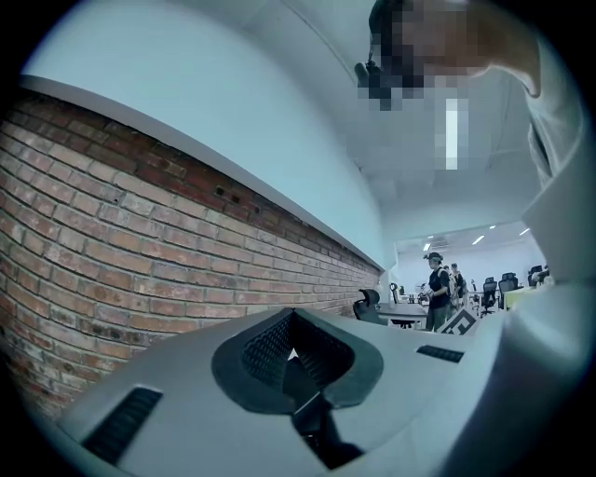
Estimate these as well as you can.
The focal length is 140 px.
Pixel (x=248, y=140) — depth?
51.1cm
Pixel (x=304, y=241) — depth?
94.1cm
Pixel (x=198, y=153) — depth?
40.1cm
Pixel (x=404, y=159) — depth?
210.5cm
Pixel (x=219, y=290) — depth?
48.8cm
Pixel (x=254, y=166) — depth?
52.6cm
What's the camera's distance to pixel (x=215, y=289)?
47.7cm
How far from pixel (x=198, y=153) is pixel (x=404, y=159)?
317.7cm
